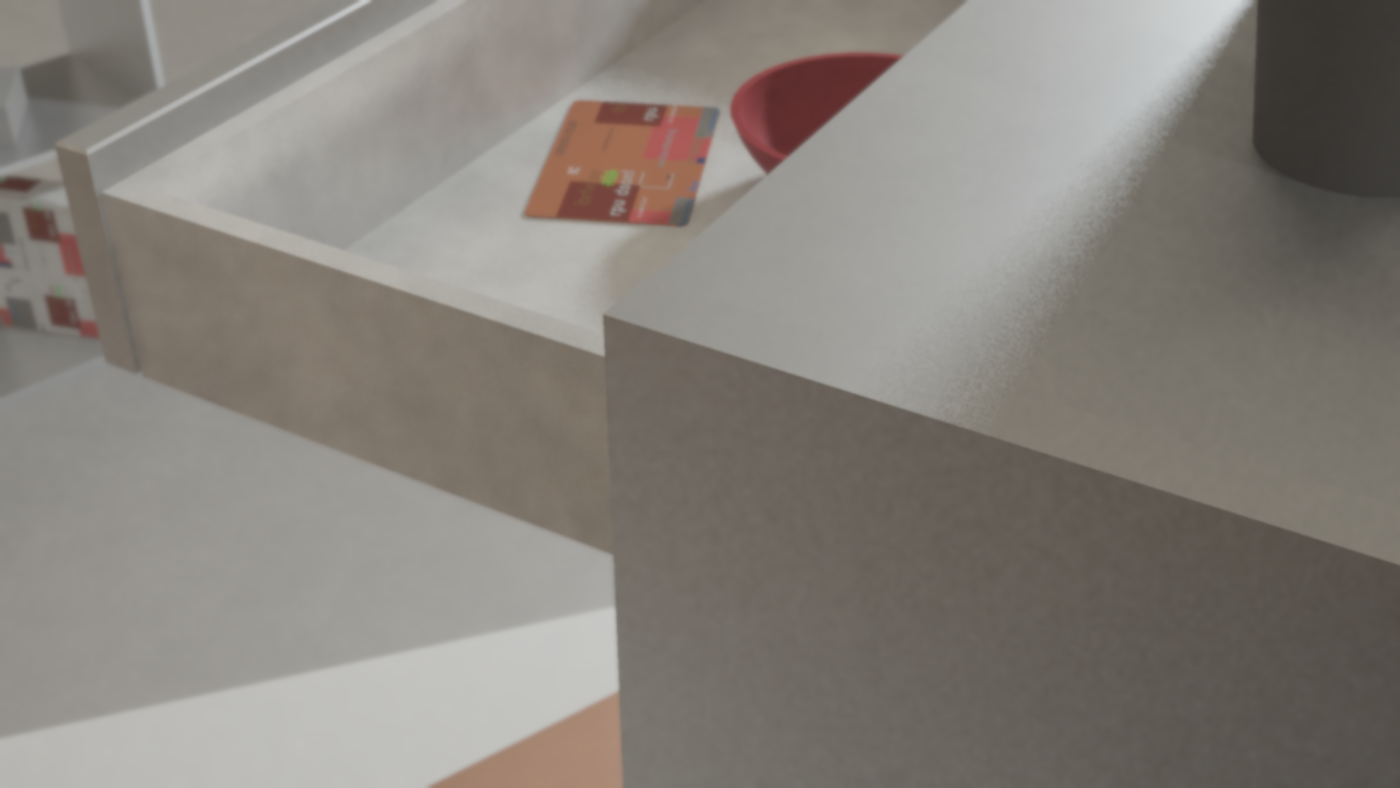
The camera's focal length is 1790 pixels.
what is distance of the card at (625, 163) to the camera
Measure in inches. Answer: 24
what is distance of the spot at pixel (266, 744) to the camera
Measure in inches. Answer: 36
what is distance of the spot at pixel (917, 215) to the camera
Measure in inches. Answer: 16
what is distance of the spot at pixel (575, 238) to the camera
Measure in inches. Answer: 22
